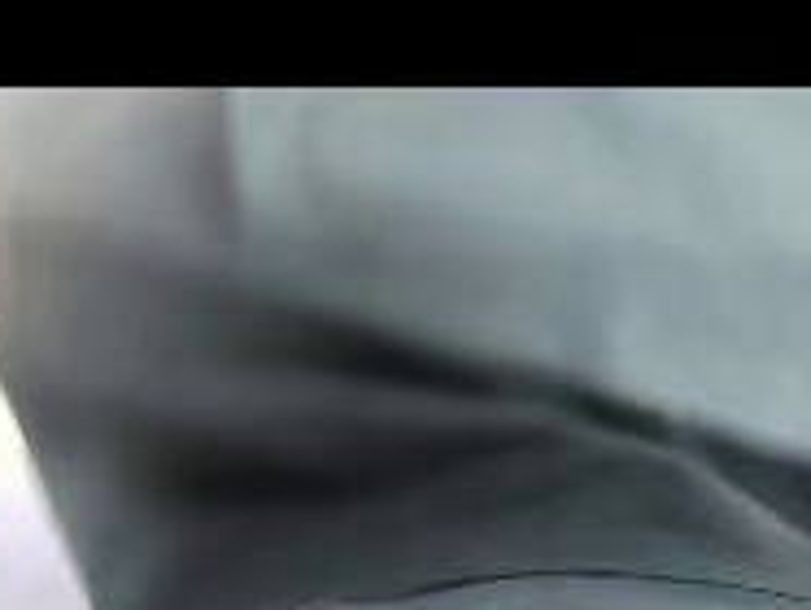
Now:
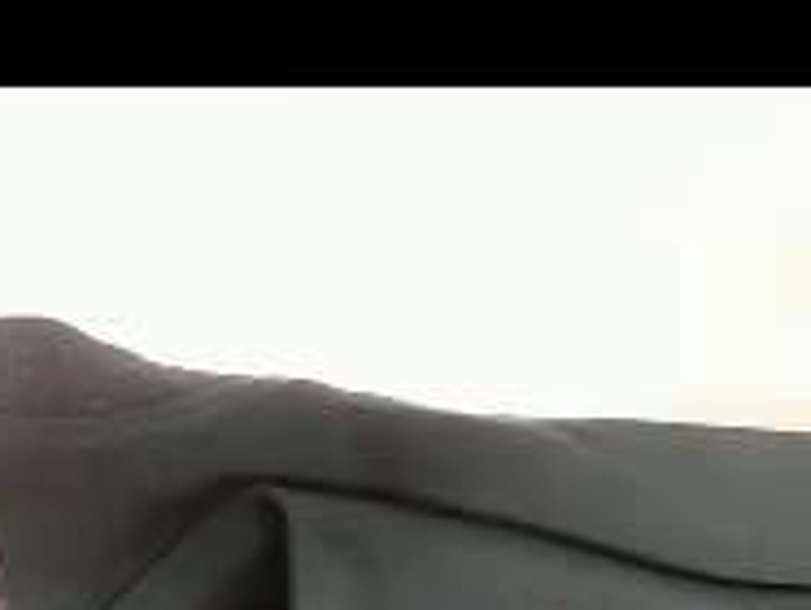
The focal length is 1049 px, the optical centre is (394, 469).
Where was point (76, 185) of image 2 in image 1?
out of view
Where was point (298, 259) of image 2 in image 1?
out of view
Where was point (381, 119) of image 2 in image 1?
out of view
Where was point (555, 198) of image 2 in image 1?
out of view
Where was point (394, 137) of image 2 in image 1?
out of view
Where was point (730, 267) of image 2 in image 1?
out of view
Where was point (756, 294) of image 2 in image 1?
out of view
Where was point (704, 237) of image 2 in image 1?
out of view
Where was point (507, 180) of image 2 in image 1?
out of view
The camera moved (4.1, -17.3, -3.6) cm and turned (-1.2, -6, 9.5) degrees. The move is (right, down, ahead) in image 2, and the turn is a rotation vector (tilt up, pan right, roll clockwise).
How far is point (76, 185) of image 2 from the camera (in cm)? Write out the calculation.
In image 1: out of view, so can't triangulate
Depth by eye ≈ 19.8 cm
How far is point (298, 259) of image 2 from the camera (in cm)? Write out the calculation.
In image 1: out of view, so can't triangulate
Depth by eye ≈ 22.4 cm
